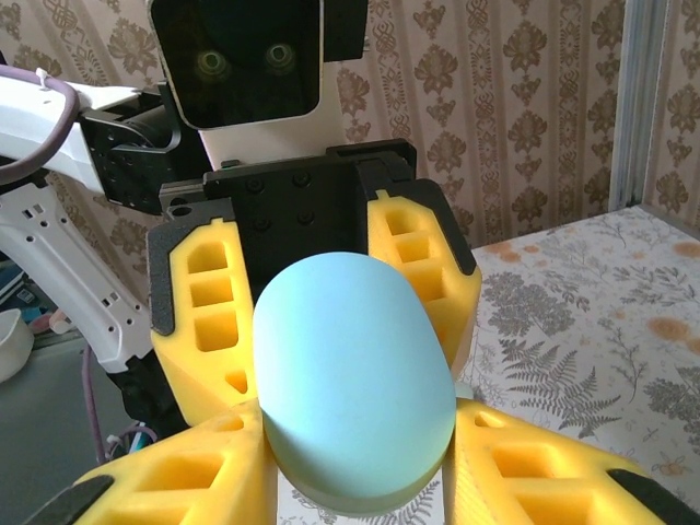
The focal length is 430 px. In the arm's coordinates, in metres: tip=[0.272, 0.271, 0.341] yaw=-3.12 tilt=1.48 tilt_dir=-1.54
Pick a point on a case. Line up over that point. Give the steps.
Case: at (350, 328)
Spot straight below the gripper: (358, 424)
Offset right in the picture: about 0.003 m
Offset up in the picture: about 0.009 m
Picture right, in the arm's axes = (cos(yaw), sin(yaw)) = (cos(-3.12), sin(-3.12)) = (-1.000, -0.022)
Picture up, in the arm's axes = (-sin(yaw), cos(yaw)) = (0.022, -1.000)
Move = offset right * picture right + offset up * picture up = 0.003 * (-1.000, -0.022) + 0.009 * (0.022, -1.000) = (-0.003, -0.009) m
Goal = tip + move = (0.272, 0.271) + (-0.003, -0.009) = (0.269, 0.262) m
Distance to move = sqrt((-0.003)^2 + (-0.009)^2) = 0.009 m
Lined up already (within 0.02 m)? 0.009 < 0.02, so yes
